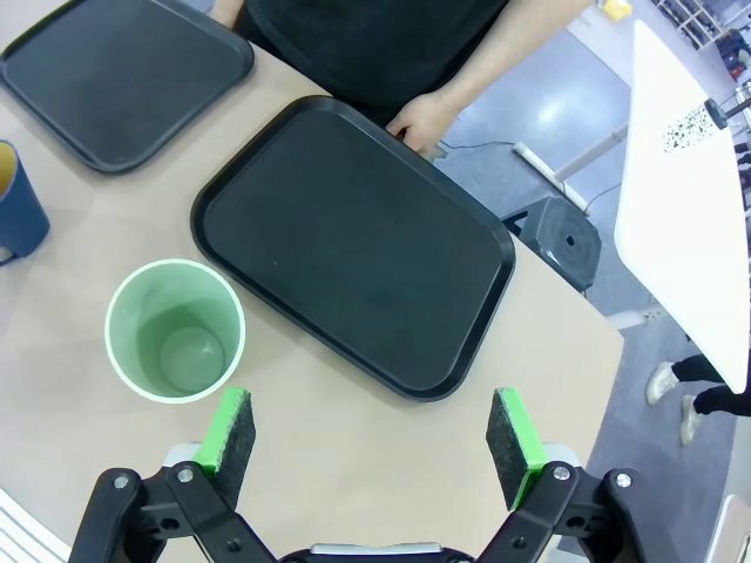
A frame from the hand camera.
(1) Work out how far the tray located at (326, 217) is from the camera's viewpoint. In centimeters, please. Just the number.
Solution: 46.1
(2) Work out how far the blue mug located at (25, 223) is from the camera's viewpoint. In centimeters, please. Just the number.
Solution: 29.5
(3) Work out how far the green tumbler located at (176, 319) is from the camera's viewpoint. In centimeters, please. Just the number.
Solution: 35.1
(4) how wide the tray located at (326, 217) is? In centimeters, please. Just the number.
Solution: 34.4
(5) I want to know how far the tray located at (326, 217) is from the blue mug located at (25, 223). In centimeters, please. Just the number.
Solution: 32.0
